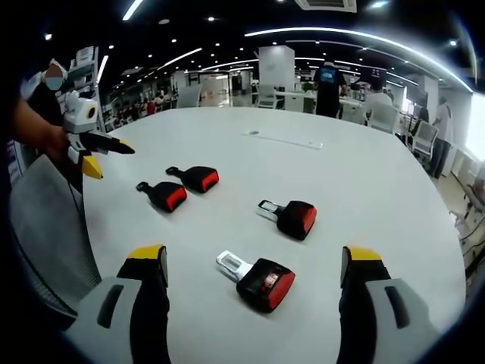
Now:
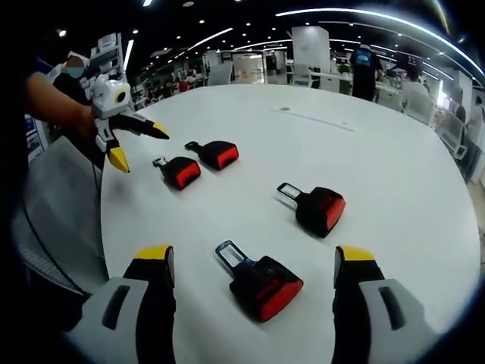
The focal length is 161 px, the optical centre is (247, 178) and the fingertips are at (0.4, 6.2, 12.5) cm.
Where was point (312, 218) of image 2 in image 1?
[291, 226]
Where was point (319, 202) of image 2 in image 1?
[295, 213]
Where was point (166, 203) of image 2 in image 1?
[157, 225]
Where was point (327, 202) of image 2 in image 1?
[302, 212]
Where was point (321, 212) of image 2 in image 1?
[298, 220]
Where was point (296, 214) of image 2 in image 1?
[277, 225]
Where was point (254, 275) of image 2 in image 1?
[254, 274]
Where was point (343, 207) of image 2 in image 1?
[315, 214]
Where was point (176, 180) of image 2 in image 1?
[166, 204]
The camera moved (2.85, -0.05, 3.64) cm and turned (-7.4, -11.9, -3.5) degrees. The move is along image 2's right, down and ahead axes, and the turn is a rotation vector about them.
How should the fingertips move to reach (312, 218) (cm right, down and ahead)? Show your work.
In image 1: (291, 226)
Lens distortion: too large to triangulate
Depth ~ 16.2 cm
Right of the camera ~ 7.1 cm
Down from the camera ~ 4.3 cm
From the fingertips = (right, down, depth) - fingertips = (7.1, 4.3, 16.2) - (0.4, 6.2, 12.5) = (6.7, -1.9, 3.7) cm
Between the fingers? no
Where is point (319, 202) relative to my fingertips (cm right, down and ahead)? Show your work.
In image 1: (295, 213)
Lens distortion: too large to triangulate
Depth ~ 16.8 cm
Right of the camera ~ 8.2 cm
Down from the camera ~ 2.8 cm
From the fingertips = (right, down, depth) - fingertips = (8.2, 2.8, 16.8) - (0.4, 6.2, 12.5) = (7.8, -3.4, 4.3) cm
Between the fingers? no
